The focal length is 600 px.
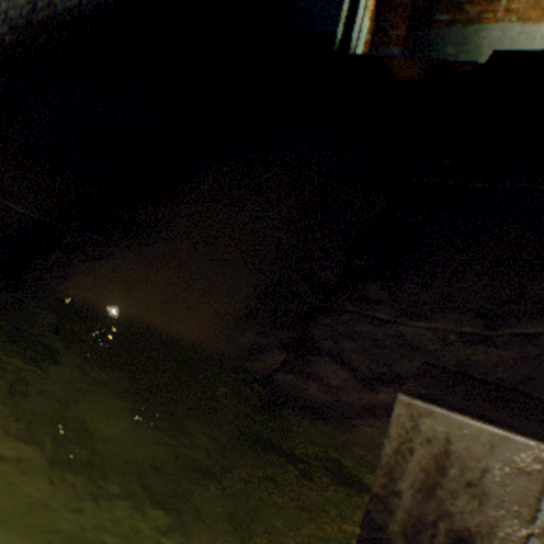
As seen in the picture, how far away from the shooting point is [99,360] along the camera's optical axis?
276 centimetres

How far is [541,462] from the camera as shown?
1.48 metres

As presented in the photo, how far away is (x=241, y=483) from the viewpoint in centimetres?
214

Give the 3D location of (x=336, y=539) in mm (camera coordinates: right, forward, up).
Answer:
(178, 1972, -845)

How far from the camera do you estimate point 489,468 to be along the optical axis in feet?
4.99

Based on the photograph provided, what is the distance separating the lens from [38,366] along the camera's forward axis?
270 centimetres

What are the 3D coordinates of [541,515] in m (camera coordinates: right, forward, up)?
(0.57, 1.49, -0.54)

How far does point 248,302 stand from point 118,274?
0.78 meters

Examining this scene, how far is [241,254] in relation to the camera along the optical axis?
352 centimetres

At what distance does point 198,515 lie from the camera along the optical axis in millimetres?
2032

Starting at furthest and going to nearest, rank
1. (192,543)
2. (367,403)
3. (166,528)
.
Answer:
(367,403)
(166,528)
(192,543)

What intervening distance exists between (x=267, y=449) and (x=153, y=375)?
71cm

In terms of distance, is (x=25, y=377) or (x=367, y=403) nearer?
(x=367, y=403)

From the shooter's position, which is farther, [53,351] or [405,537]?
[53,351]

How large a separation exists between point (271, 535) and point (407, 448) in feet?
2.20

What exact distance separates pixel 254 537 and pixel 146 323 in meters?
1.32

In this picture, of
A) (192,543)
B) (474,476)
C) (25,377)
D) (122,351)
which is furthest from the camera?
(122,351)

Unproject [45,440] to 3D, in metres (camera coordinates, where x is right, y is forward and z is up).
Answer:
(-0.96, 2.37, -0.71)

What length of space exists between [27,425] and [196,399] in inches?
29.5

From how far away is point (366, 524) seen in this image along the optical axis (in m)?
1.64

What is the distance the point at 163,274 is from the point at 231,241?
51 centimetres

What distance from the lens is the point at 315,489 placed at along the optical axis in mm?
2133

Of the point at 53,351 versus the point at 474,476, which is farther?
the point at 53,351
